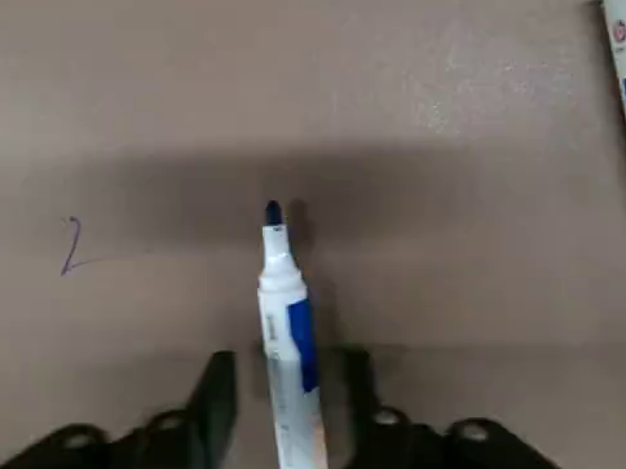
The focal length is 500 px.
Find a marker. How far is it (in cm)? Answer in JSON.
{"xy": [286, 305], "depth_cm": 14.1}
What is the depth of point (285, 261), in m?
0.144
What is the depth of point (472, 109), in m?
0.146
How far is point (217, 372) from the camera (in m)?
0.135
